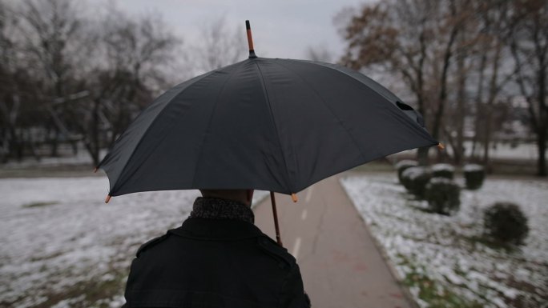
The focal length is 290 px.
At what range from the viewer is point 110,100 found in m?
24.0

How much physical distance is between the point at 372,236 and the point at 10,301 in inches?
254

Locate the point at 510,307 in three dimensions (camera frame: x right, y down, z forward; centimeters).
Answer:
(325, 211, 394)

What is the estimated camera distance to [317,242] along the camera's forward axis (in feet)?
20.3

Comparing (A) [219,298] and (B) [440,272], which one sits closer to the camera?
(A) [219,298]

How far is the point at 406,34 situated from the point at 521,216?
1121cm

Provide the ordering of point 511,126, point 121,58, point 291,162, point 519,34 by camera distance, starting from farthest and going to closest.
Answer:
1. point 511,126
2. point 121,58
3. point 519,34
4. point 291,162

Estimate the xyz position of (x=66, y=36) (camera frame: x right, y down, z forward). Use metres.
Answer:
(-16.42, -9.30, 22.70)

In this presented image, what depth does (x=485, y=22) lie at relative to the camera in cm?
1396

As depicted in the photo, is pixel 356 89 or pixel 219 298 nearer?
pixel 219 298

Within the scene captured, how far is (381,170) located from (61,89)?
25.6m

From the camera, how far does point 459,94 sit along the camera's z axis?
846 inches

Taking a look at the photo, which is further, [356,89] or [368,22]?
[368,22]

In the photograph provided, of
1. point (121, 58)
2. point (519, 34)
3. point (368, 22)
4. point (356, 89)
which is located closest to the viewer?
point (356, 89)

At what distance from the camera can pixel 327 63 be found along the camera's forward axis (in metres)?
2.02

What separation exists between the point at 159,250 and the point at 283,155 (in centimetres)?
67

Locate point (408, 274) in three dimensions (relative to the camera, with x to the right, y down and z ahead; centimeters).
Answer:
(219, 196, 470)

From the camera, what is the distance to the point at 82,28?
2308 centimetres

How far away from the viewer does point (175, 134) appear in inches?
57.6

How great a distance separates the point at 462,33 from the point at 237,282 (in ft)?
58.4

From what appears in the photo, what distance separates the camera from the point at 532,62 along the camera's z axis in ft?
63.0

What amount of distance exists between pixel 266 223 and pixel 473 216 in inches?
264

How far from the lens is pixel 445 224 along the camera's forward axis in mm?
7977
